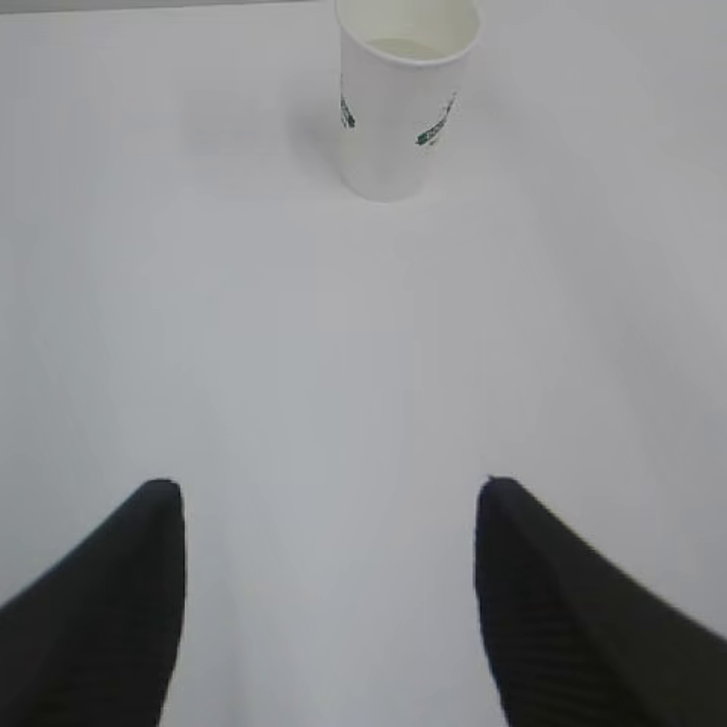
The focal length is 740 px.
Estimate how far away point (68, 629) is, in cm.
7.6
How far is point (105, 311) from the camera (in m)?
0.435
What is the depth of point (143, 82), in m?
0.558
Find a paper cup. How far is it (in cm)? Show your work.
Position in the image: (435, 41)
Edge pixels: (341, 100), (453, 100)
Size in the image = 453 − 341 = 112 px
True size ≈ 6.8 cm
Distance from the camera = focal length × true size / size in the image = 740 × 6.8 / 112 = 44.9 cm
